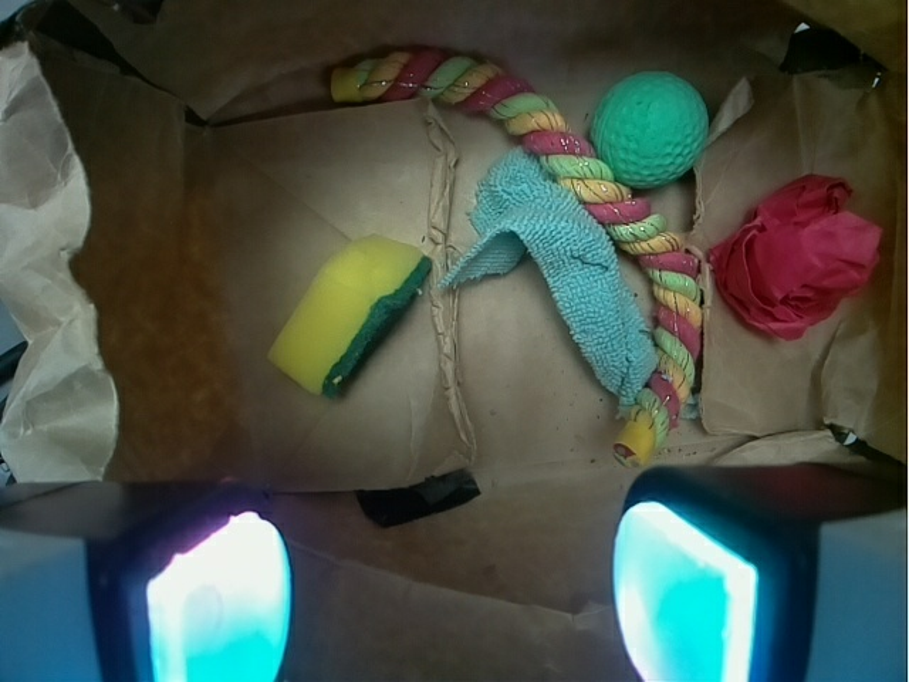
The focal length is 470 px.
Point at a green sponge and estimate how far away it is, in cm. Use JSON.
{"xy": [348, 314], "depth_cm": 16.0}
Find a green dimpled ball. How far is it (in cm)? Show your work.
Pixel: (649, 131)
Edge pixels: (610, 168), (692, 86)
Size in pixels = √((692 - 610)² + (168 - 86)²) = 116 px
True size ≈ 3.8 cm
Depth = focal length · true size / size in pixels = 470 · 3.8 / 116 = 15.4 cm
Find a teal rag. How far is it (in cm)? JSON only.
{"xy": [568, 272], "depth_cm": 17.0}
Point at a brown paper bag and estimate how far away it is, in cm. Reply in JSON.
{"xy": [129, 314], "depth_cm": 15.3}
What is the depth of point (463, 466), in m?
0.201
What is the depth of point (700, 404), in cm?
19.5
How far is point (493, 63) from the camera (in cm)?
18.0
